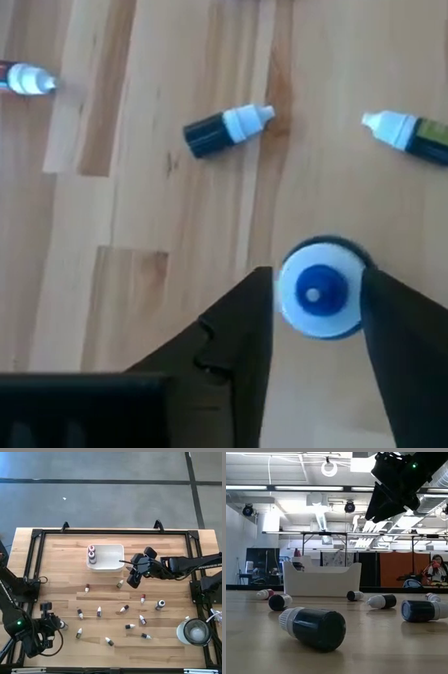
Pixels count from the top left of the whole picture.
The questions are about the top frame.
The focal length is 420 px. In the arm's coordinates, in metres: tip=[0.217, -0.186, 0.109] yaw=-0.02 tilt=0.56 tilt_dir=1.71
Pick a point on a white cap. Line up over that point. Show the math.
White cap: at (319, 292)
Spot straight below the gripper: (324, 291)
Offset right in the image: about -0.001 m
Offset up in the image: about 0.000 m
Image right, in the arm's axes = (cos(yaw), sin(yaw)) = (cos(-0.02), sin(-0.02)) = (1.000, -0.020)
Image up, in the arm's axes = (-sin(yaw), cos(yaw)) = (0.020, 1.000)
Move = offset right * image right + offset up * image up = -0.001 * (1.000, -0.020) + 0.000 * (0.020, 1.000) = (-0.001, 0.000) m
Goal = tip + move = (0.217, -0.186) + (-0.001, 0.000) = (0.216, -0.186) m
Distance to move = sqrt((-0.001)^2 + 0.000^2) = 0.001 m
Lined up to begin with (within 0.02 m)? 0.001 < 0.02, so yes
